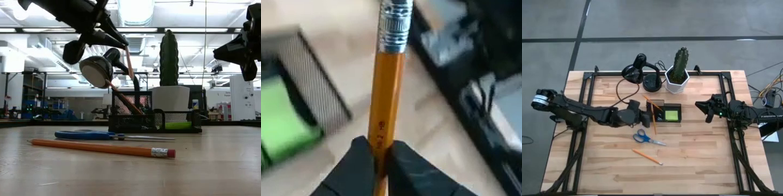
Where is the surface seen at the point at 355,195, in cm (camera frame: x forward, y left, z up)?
(6.9, 0.7, -1.9)

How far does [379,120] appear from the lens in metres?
0.09

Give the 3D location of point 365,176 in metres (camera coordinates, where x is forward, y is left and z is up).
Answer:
(0.079, 0.006, -0.018)

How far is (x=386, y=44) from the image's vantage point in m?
0.08

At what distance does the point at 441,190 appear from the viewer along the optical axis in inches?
2.89

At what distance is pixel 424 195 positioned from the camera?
0.07 metres

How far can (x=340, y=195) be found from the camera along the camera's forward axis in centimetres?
6.8

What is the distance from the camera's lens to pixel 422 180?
78 mm

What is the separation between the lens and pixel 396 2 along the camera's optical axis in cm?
7.9

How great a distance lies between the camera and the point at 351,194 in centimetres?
6.9

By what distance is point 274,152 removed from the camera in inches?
9.40

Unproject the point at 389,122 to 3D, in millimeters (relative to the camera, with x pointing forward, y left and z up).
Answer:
(92, 1, -6)
